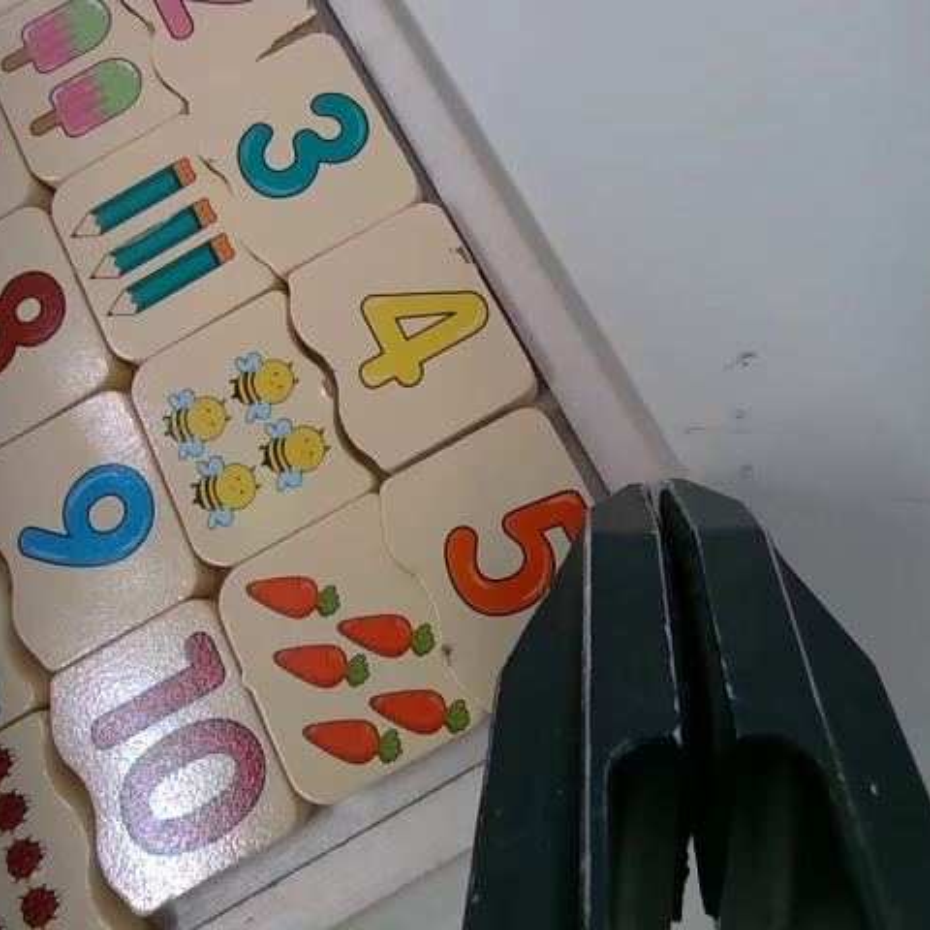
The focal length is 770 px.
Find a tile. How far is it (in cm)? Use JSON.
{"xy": [161, 735], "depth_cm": 10.7}
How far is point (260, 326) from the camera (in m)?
0.118
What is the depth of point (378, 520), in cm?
11.1
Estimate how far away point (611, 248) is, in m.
0.115
